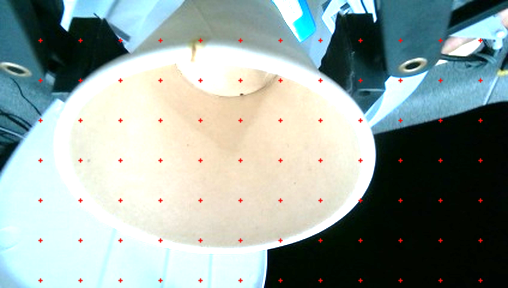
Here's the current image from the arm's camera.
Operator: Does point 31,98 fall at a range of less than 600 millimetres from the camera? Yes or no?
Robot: no
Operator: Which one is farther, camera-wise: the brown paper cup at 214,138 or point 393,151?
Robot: point 393,151
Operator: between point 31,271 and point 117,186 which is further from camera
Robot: point 31,271
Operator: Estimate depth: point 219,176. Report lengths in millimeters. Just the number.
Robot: 114
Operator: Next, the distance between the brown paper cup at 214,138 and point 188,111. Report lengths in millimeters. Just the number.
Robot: 18
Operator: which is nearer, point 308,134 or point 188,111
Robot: point 308,134
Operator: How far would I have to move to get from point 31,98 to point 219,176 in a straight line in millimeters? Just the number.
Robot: 1655
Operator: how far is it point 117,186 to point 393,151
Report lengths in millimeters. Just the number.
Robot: 1597
